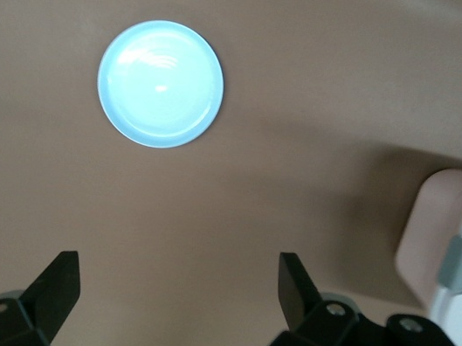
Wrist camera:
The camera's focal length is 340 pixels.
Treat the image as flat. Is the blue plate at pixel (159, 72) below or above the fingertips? above
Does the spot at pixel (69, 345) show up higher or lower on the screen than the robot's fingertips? lower
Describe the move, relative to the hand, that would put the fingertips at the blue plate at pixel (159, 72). left by 0.051 m, up by 0.138 m and forward by 0.356 m
